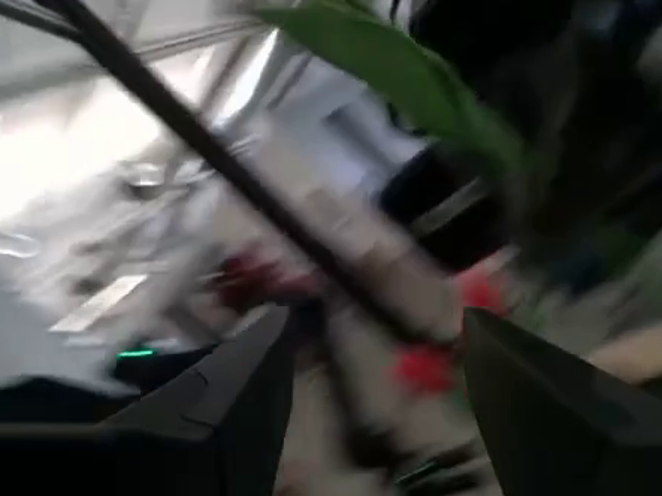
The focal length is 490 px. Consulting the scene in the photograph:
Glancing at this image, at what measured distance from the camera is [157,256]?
186.25 inches

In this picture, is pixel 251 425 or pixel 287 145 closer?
pixel 251 425

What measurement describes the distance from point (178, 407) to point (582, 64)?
0.182 metres

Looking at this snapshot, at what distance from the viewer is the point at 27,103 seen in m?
3.050

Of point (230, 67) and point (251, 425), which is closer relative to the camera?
point (251, 425)

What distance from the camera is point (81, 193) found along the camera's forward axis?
435.7cm

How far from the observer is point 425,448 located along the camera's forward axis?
2.709 ft

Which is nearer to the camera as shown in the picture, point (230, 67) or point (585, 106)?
point (585, 106)

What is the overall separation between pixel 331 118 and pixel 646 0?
5.692m

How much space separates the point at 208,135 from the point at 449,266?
1.358 ft

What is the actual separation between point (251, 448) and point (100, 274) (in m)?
4.831

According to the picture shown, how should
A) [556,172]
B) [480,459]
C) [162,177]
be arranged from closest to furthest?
[556,172] → [480,459] → [162,177]

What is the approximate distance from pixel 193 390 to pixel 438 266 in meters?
0.205

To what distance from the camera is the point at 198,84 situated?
4.359 metres

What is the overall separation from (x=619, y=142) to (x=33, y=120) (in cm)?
374.7

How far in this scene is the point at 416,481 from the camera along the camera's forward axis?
2.633 ft

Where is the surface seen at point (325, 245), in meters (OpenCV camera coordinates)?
(-0.007, -0.003, 0.613)

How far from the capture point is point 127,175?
187.93 inches

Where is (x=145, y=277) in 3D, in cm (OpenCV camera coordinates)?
(-173.4, 27.3, 457.0)

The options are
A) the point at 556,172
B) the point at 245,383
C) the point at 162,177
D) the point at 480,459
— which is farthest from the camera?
the point at 162,177

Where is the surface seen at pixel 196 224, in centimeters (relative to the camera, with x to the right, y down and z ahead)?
(-133.5, -23.0, 485.1)

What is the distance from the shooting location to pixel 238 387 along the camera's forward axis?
68 millimetres

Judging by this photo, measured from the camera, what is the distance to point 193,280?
15.428 ft
